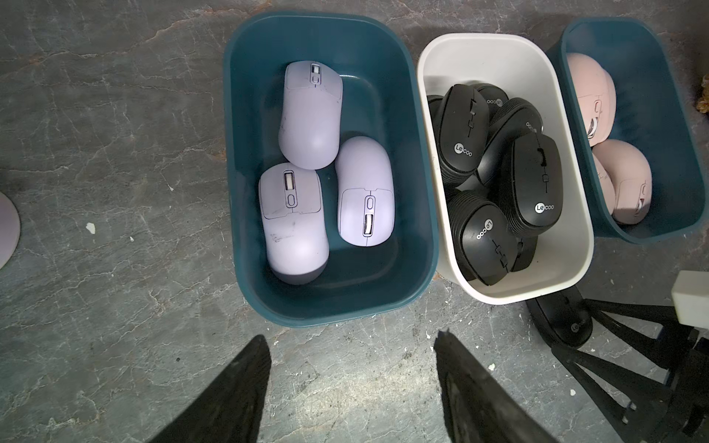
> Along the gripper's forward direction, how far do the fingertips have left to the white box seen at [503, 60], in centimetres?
In the pointing direction, the distance still to close between the jaws and the white box seen at [503, 60] is 26.1 centimetres.
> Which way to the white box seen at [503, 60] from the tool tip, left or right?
Relative to my fingers, the white box seen at [503, 60] is on my right.
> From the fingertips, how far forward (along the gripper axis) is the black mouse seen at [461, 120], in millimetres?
Moving straight along its axis, the tool tip reaches the level of the black mouse seen at [461, 120] after 191 millimetres.
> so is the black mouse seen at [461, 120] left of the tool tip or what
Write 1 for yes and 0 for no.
0
